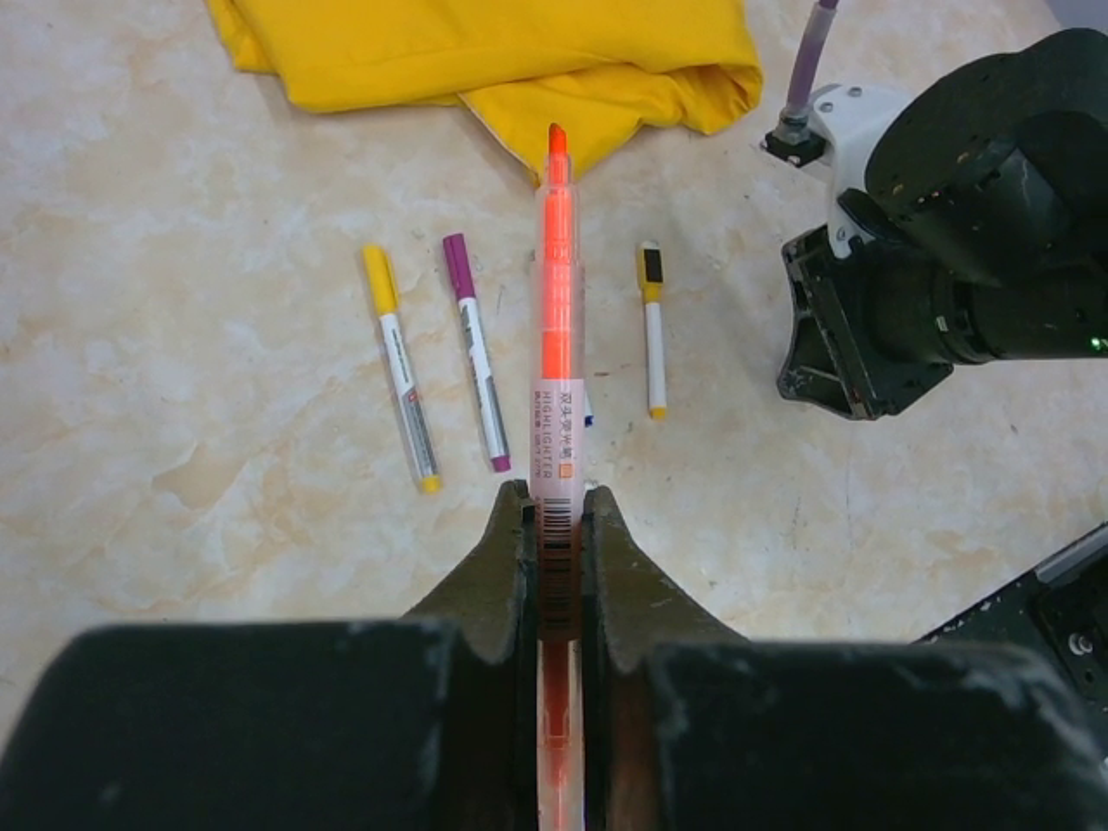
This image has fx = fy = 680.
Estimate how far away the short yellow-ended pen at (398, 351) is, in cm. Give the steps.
Actual span ≈ 14.0 cm
Edges: (373, 247), (433, 492)
Apparent span = √((433 - 373)² + (492 - 247)²) = 252 px
Distance = focal length × actual span / apparent span = 680 × 14.0 / 252 = 37.8 cm
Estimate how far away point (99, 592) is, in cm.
30.9
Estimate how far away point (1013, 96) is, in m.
0.20
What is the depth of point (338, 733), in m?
0.03
